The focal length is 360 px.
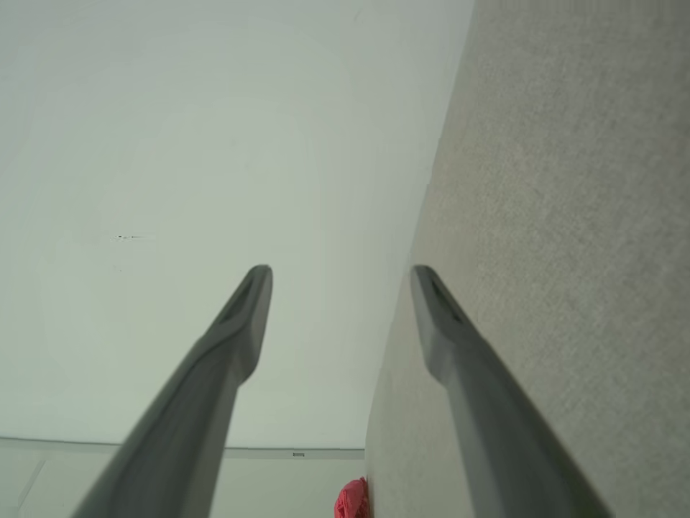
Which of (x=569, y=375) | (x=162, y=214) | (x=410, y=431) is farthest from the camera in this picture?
(x=162, y=214)

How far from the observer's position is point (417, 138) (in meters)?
0.60

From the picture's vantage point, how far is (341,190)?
64.7cm

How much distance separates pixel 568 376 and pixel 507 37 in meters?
0.20

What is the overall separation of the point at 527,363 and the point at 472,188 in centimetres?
13.2

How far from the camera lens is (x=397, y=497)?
15.80 inches

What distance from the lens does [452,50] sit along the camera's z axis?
531 mm

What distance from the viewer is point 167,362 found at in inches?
34.04

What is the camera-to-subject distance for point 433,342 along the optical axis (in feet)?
0.28

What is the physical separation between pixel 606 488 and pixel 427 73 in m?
0.56

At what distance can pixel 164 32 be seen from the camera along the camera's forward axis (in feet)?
1.62

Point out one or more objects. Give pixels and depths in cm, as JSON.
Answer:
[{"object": "garment", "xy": [353, 499], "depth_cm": 58.8}]

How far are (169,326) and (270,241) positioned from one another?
0.34 metres

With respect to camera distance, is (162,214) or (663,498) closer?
(663,498)

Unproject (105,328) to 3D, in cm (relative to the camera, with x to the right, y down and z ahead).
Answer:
(-55.9, 16.2, 79.7)

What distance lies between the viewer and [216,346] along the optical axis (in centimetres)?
8.0

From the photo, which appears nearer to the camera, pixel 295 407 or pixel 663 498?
pixel 663 498

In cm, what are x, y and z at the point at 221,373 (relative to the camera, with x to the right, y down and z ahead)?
(-2.7, 2.5, 7.5)
